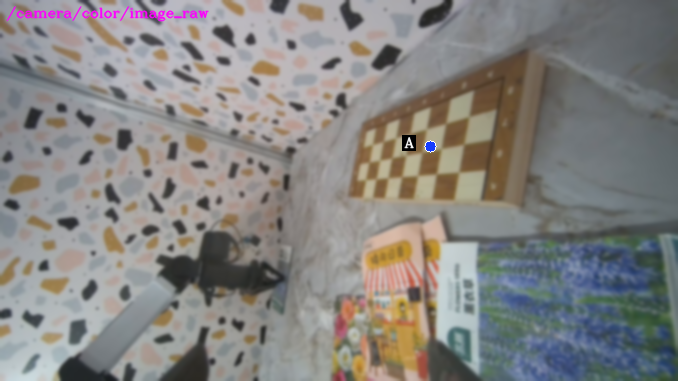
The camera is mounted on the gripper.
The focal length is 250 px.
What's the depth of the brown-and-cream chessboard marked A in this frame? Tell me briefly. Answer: 27.6 centimeters from the camera.
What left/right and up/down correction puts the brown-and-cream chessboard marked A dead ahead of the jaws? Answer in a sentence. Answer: Move the gripper 12.1 centimeters to the right and 2.5 centimeters up.
